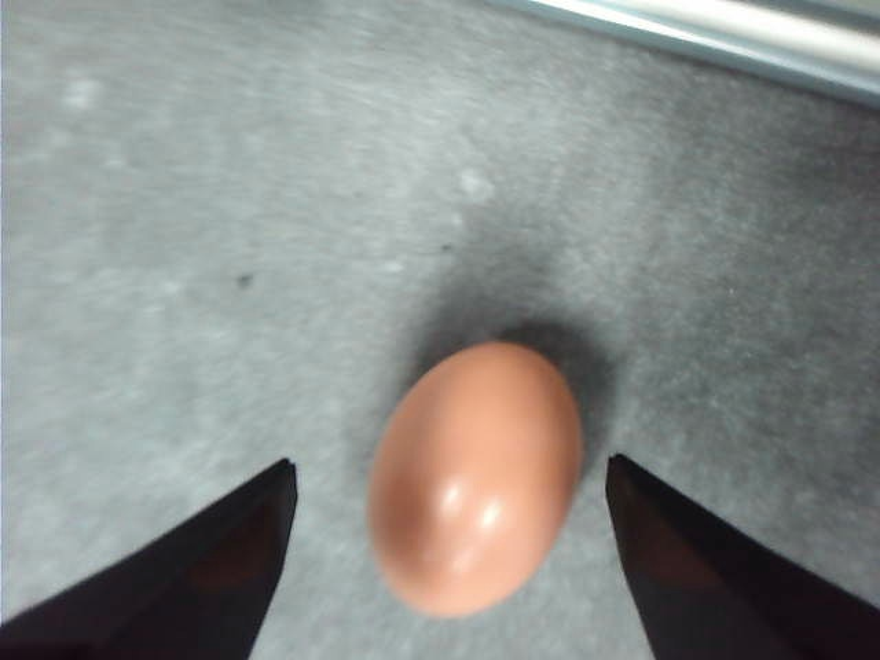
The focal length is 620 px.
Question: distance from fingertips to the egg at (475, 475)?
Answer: 0.5 cm

